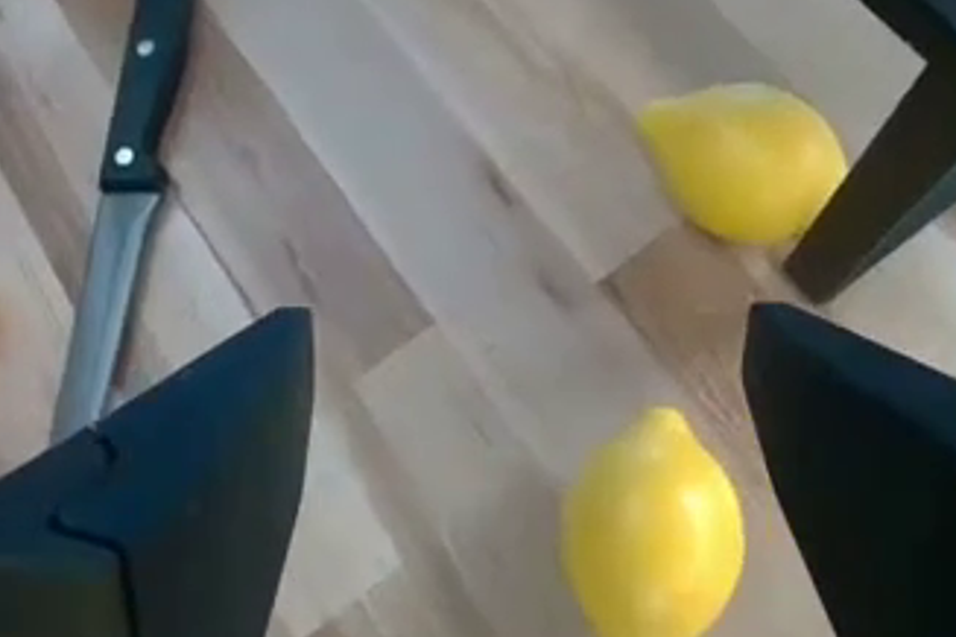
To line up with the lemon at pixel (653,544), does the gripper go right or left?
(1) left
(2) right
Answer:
(2)
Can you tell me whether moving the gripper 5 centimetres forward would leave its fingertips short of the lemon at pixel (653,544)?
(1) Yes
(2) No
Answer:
(1)
